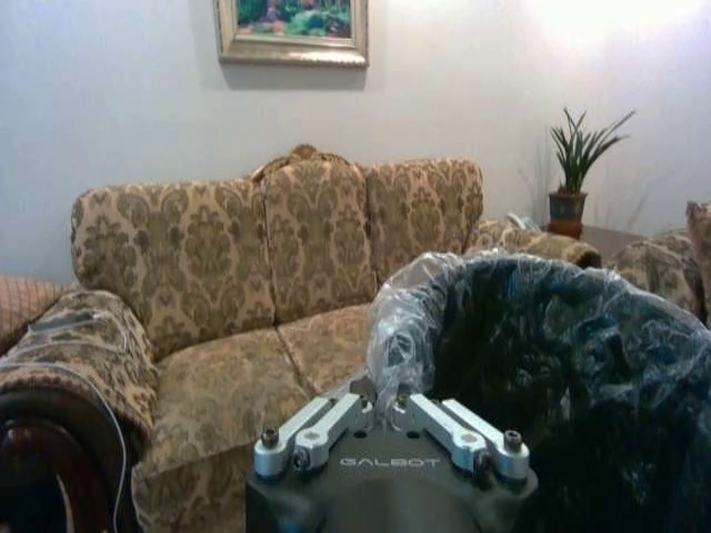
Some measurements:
Say how much deeper the spot at pixel x=619, y=203 sits than the spot at pixel x=424, y=133. Give it in feet. Just the number.
2.2
How much distance lies between the spot at pixel x=424, y=133 and the spot at pixel x=158, y=398, point to point, in feet? Just the number.
6.0
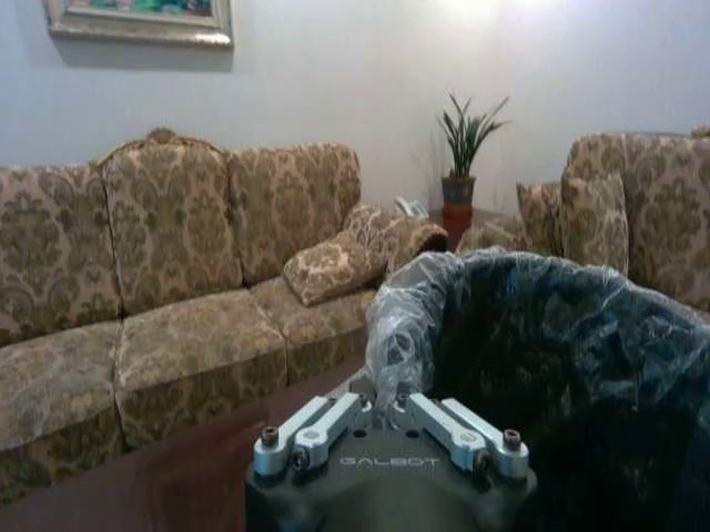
How much distance lies between the spot at pixel x=267, y=129 and the spot at pixel x=490, y=40, point to point, in feet? Just the number.
6.5
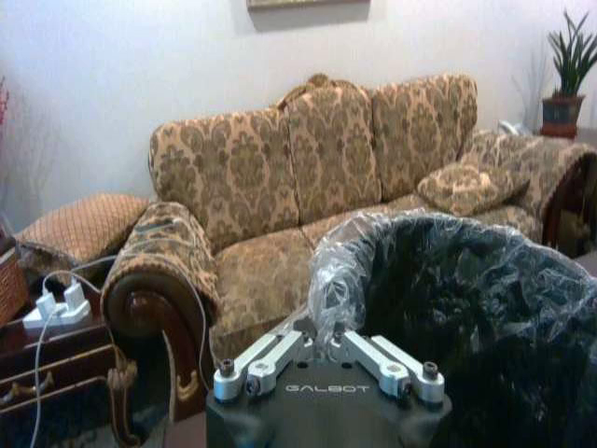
How much distance lies between the spot at pixel x=516, y=205 and the spot at pixel x=483, y=134, point to point, in feet? Just the number.
1.6
